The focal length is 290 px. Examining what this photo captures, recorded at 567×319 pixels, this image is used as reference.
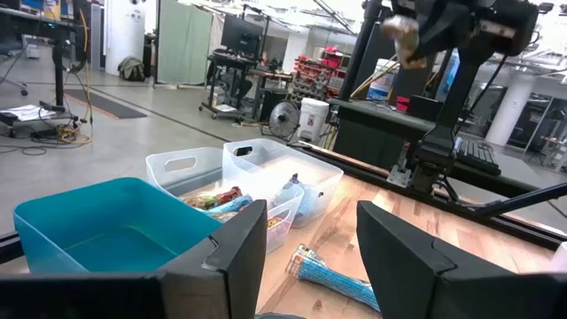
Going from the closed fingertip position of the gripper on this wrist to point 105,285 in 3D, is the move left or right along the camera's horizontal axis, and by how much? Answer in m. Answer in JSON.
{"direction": "left", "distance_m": 0.032}

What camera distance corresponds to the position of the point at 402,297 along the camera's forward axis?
72 millimetres

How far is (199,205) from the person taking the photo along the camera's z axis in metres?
0.427

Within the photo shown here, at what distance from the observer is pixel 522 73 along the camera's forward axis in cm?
403.8

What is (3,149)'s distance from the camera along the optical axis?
229.6 cm

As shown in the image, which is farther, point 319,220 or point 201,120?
point 201,120

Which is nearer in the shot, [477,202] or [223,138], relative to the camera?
[477,202]

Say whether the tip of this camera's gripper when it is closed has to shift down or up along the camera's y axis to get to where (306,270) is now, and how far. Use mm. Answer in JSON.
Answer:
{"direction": "down", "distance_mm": 113}

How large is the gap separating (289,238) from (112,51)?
645.1 cm

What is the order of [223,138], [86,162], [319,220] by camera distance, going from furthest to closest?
[223,138] > [86,162] > [319,220]

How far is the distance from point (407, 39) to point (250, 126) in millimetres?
4459

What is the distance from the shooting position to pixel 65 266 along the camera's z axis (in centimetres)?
23.9

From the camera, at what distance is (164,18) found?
4.921 m

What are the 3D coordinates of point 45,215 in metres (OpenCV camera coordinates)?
(-0.252, 0.055, 0.298)

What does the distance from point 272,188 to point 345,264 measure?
15.7 cm

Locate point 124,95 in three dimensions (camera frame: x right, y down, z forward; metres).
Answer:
(-2.669, -1.127, 4.705)

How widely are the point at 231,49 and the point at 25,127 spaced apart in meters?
2.673

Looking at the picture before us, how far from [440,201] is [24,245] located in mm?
791

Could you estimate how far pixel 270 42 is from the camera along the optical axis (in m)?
4.871

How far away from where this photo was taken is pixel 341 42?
4636 mm

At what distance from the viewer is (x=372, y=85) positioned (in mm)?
1492

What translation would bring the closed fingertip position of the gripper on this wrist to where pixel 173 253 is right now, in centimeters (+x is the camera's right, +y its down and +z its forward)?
(-14.8, 9.2, 24.1)

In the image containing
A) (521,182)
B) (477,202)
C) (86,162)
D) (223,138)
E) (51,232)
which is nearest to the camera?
(51,232)

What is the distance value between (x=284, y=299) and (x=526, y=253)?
58.4 cm

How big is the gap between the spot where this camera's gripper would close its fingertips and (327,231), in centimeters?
39.0

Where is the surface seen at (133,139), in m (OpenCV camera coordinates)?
(-1.664, -0.260, 3.109)
